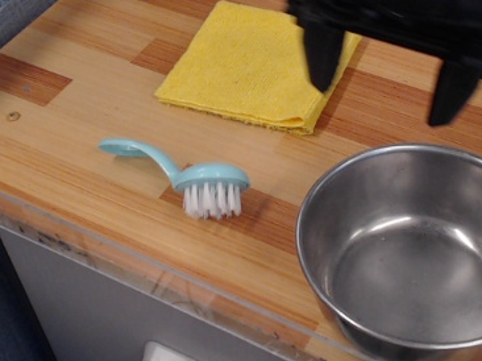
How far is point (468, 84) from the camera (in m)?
0.342
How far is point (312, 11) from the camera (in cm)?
34.1
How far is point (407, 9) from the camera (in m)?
0.323
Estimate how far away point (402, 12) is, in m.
0.323
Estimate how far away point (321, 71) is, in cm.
36.8
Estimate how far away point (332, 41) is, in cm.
35.0
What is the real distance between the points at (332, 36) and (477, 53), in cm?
6.2
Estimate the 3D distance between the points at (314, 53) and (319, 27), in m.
0.018
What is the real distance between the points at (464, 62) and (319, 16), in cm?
6.4
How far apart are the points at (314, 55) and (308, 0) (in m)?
0.028
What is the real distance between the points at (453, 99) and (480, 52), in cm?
2.9
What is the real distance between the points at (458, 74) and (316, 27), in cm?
6.4
